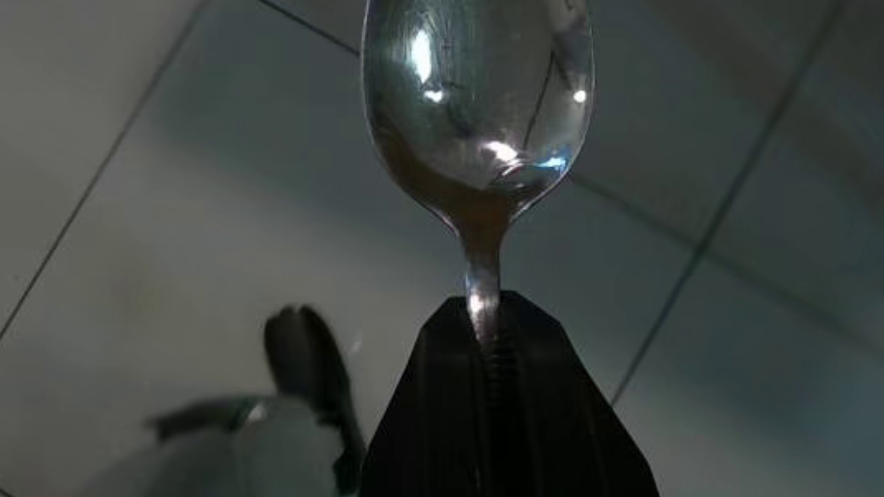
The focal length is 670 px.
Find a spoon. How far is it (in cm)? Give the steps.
Pixel: (476, 33)
Endpoints: (364, 102), (592, 102)
Size in pixels = 592 − 364 = 228 px
Real size ≈ 4.1 cm
Depth = focal length × real size ÷ size in pixels = 670 × 4.1 ÷ 228 = 12.0 cm
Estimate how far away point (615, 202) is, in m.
0.680
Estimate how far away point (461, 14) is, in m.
0.115
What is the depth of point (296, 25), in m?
0.730
